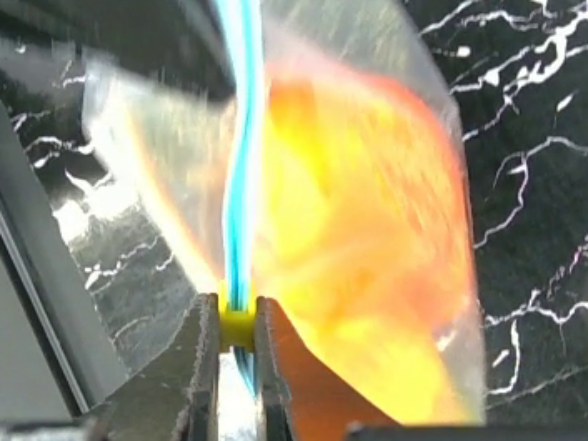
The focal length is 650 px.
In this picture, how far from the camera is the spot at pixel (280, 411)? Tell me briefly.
I'd say 8.5 centimeters.
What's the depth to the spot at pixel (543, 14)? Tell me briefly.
Roughly 36.0 centimeters from the viewpoint.
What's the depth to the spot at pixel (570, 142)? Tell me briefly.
Approximately 35.7 centimeters.
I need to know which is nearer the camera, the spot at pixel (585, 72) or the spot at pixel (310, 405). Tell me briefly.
The spot at pixel (310, 405) is in front.
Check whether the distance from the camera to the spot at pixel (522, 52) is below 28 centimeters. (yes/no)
No
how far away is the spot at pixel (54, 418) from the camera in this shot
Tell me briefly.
I'd say 39.0 centimeters.
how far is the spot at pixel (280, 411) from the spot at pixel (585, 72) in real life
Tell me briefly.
Around 32.9 centimeters.
